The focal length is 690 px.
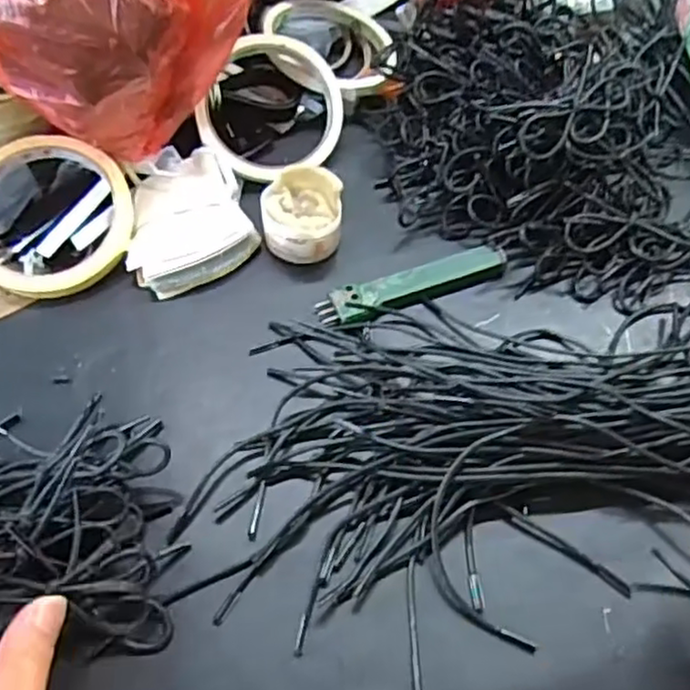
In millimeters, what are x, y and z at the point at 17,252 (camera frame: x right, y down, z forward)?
(-182, -52, 384)

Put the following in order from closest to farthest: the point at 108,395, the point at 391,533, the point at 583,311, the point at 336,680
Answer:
1. the point at 336,680
2. the point at 391,533
3. the point at 108,395
4. the point at 583,311

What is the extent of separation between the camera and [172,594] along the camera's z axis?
28.9 cm

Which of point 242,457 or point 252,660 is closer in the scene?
point 252,660

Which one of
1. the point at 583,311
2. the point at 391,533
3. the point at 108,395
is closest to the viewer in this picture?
the point at 391,533

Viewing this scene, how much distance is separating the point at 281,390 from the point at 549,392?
0.131 metres

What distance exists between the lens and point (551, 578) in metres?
0.298

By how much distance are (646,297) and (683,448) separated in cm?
11.0

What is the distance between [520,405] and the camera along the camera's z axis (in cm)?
31.6

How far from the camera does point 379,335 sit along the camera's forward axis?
36.7 centimetres

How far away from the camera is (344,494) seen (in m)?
0.317

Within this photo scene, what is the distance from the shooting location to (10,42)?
0.346 m

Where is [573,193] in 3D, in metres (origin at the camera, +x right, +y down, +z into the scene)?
(0.127, -0.084, 0.389)

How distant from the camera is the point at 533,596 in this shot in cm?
29.3

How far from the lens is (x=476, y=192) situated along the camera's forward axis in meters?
0.415

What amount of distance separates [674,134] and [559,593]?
12.83 inches

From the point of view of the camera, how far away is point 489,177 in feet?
1.346

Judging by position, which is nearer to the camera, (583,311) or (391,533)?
(391,533)

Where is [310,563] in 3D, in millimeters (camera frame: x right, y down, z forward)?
(-15, 95, 300)

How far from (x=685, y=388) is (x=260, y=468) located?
20.2 cm

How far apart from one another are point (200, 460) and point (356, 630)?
10.6 cm

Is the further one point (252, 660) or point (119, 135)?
point (119, 135)

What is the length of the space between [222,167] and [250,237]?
51mm
